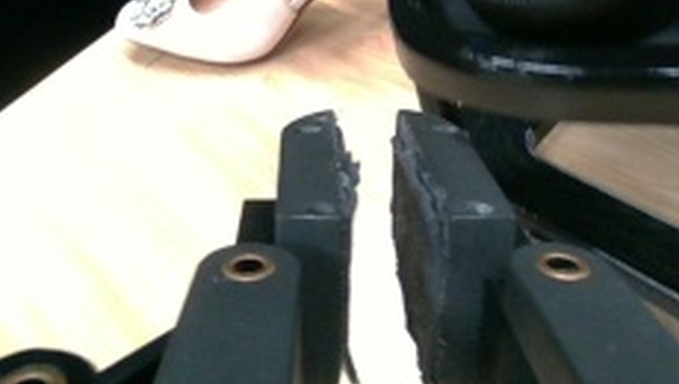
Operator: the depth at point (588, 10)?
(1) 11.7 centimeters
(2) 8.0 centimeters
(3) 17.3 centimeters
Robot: 3
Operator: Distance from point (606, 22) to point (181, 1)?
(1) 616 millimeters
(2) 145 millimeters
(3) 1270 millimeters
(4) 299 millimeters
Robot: 4
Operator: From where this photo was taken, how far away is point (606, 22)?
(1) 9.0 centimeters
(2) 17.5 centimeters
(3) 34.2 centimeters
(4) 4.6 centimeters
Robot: 2
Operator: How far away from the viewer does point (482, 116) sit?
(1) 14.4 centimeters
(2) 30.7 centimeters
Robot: 2
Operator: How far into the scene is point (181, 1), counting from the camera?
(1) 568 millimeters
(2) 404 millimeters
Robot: 2
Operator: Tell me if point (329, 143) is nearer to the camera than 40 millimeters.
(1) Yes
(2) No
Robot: 2
